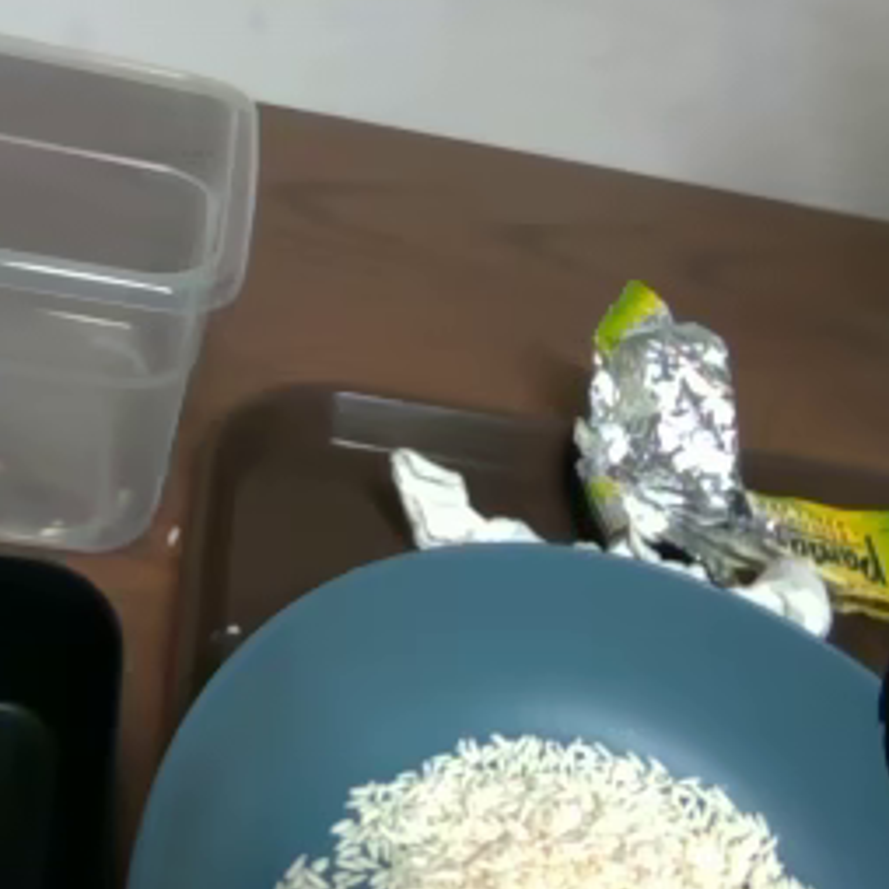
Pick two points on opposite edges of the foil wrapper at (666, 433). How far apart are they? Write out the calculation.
Real size ≈ 5.2 cm
Edges: (584, 456), (736, 415)
Size in pixels = √((736 - 584)² + (456 - 415)²) = 157 px
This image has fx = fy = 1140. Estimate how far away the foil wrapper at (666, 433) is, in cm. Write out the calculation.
Depth = focal length · real size / size in pixels = 1140 · 5.2 / 157 = 37.8 cm
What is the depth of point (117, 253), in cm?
39.2
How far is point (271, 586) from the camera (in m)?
0.325
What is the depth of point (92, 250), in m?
0.391
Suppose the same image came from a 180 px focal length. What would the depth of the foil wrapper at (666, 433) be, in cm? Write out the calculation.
Depth = focal length · real size / size in pixels = 180 · 5.2 / 157 = 6.0 cm
